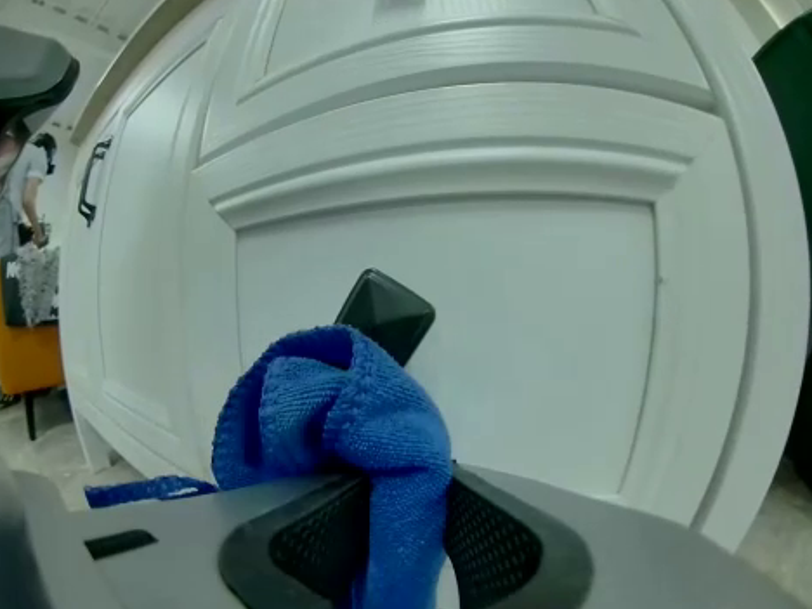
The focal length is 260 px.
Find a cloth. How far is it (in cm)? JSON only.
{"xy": [346, 432], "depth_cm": 7.4}
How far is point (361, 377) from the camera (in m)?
0.077
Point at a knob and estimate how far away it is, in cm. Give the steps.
Position in the image: (382, 311)
Edges: (349, 291), (423, 338)
Size in pixels = √((423 - 349)² + (338 - 291)²) = 88 px
True size ≈ 3.0 cm
Depth = focal length × true size / size in pixels = 260 × 3.0 / 88 = 8.9 cm
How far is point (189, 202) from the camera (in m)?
0.131
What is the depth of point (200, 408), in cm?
14.5
